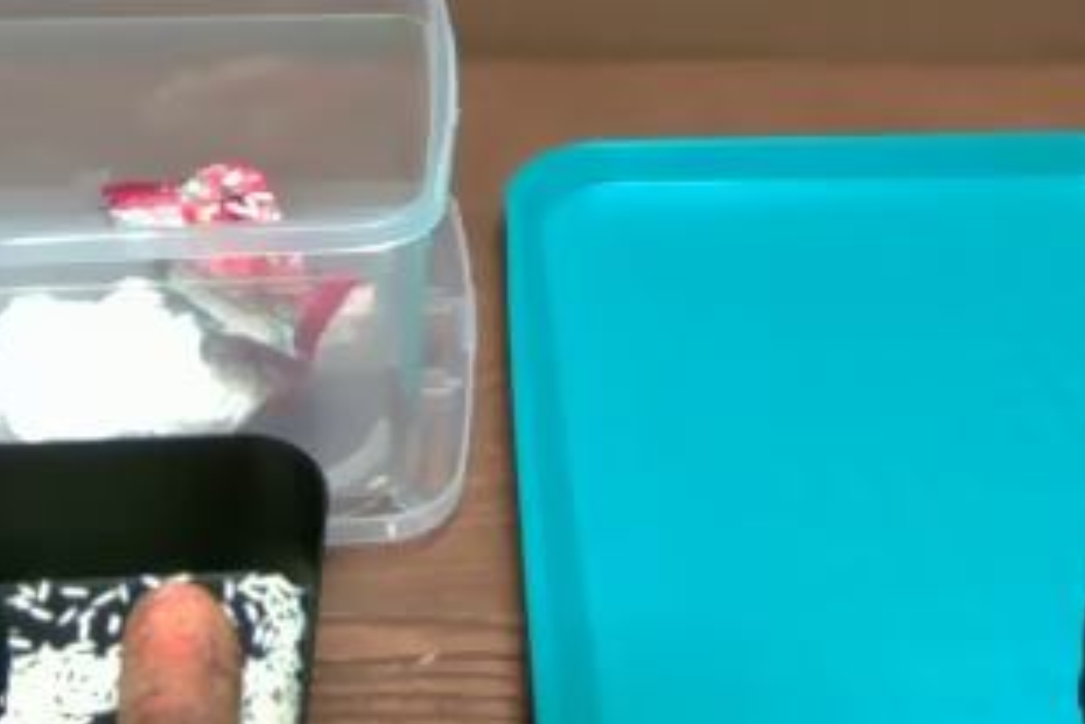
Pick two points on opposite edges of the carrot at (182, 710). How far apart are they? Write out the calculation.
True size: about 2.5 cm
Endpoints: (122, 707), (237, 714)
Size in pixels = sqrt((237 - 122)^2 + (714 - 707)^2) = 115 px
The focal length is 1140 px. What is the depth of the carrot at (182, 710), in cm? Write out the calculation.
Depth = focal length * true size / size in pixels = 1140 * 2.5 / 115 = 24.8 cm
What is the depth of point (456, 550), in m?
0.319
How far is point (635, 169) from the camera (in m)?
0.495
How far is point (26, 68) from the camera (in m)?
0.427
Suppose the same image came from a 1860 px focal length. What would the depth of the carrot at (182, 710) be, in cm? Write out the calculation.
Depth = focal length * true size / size in pixels = 1860 * 2.5 / 115 = 40.4 cm
